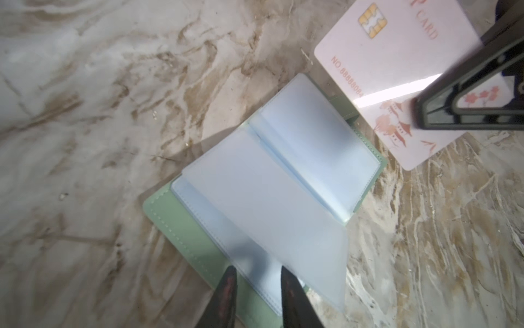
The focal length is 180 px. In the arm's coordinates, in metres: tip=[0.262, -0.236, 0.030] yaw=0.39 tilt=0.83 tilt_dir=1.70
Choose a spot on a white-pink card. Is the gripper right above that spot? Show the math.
White-pink card: at (393, 43)
Where the gripper would land: (248, 274)
Gap right in the image ≈ 0.054 m
Gap up in the image ≈ 0.103 m
Image right, in the arm's axes = (cos(yaw), sin(yaw)) = (cos(0.39), sin(0.39)) = (0.925, 0.380)
Image up, in the arm's axes = (-sin(yaw), cos(yaw)) = (-0.380, 0.925)
Move = gap right × image right + gap up × image up = 0.054 × (0.925, 0.380) + 0.103 × (-0.380, 0.925) = (0.011, 0.116) m
Goal = tip + move = (0.262, -0.236) + (0.011, 0.116) = (0.273, -0.120) m
Length of the move = √(0.011² + 0.116²) = 0.117 m
Lined up (within 0.02 m)? 0.117 ≥ 0.02, so no
